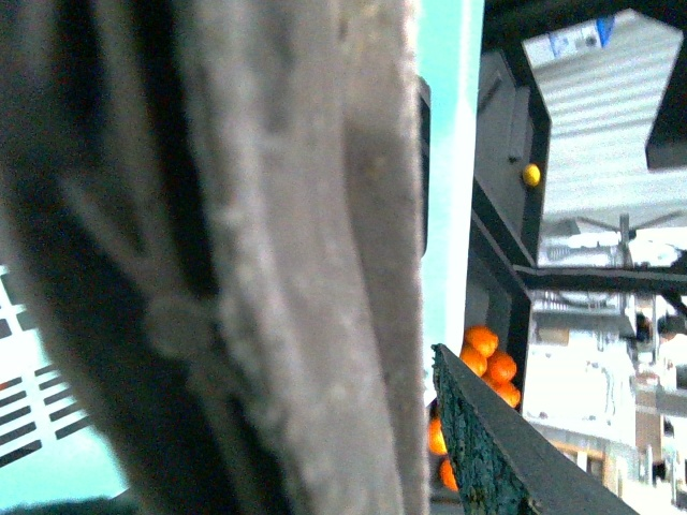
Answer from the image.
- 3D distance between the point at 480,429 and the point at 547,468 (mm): 13
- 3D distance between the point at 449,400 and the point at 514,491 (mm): 27
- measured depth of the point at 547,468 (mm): 64
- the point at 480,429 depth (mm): 74
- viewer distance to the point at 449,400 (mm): 90
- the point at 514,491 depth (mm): 64
